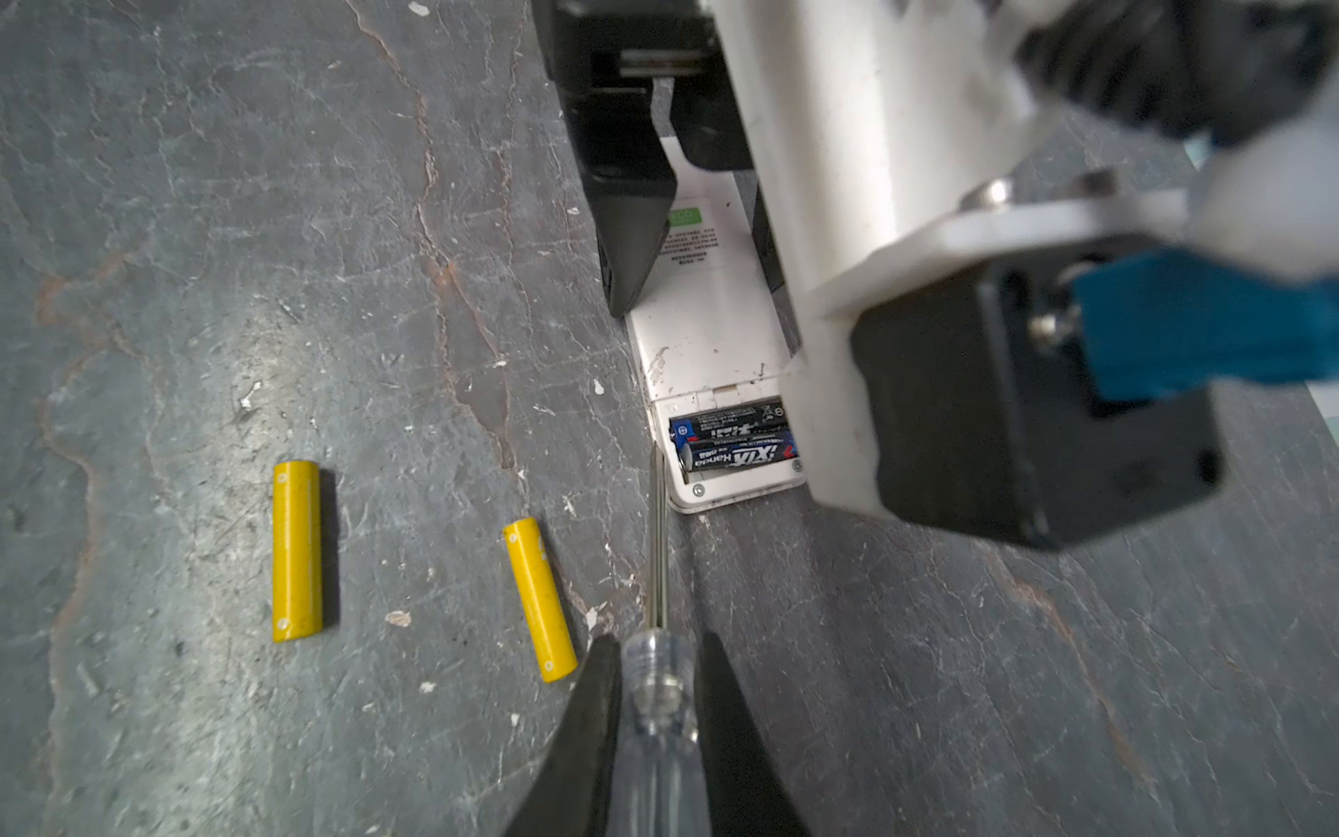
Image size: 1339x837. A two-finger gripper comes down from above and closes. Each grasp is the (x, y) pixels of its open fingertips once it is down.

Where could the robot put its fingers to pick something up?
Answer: [[483, 620], [589, 574]]

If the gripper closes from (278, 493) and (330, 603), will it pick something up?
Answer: No

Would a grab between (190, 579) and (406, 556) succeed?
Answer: Yes

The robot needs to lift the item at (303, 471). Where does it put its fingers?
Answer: [[231, 561], [370, 534]]

